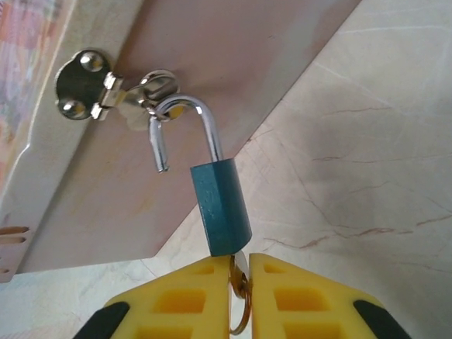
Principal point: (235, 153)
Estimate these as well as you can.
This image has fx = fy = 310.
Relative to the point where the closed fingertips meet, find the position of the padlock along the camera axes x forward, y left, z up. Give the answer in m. [-0.007, 0.007, 0.028]
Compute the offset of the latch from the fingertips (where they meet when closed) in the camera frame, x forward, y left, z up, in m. [-0.009, 0.042, 0.052]
